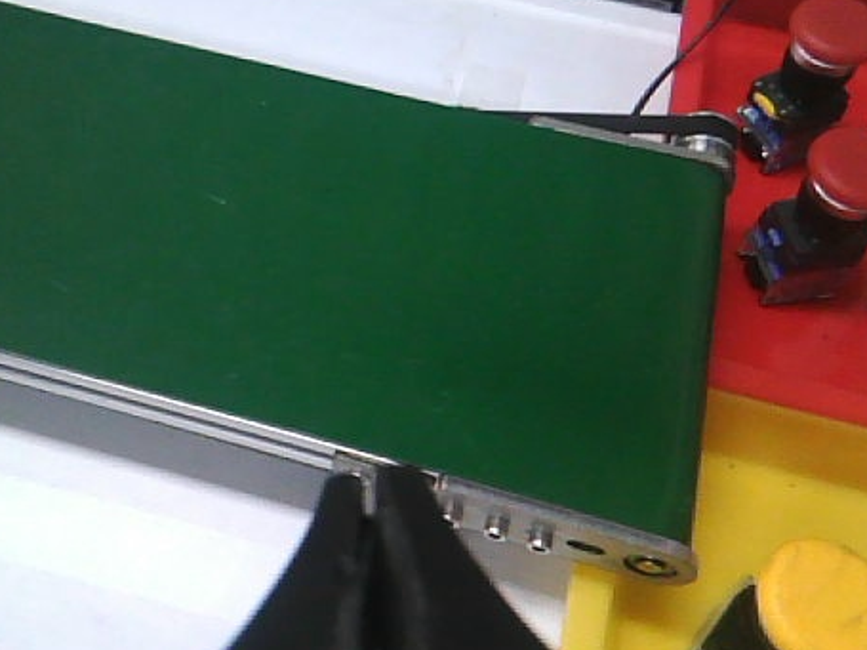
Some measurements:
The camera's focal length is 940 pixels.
How far are the fingers' ends from the yellow tray near column 787, row 473? (Unit: metres) Round it. about 0.30 m
How far are the fingers' ends from the small red-capped push button near column 839, row 33? (Unit: metres) Round it. about 0.36 m
How far are the fingers' ends from the yellow button near column 826, row 610? (Unit: metres) Round it. about 0.20 m
How far are the fingers' ends from the red plastic tray near column 818, row 357? (Unit: metres) Round it. about 0.33 m
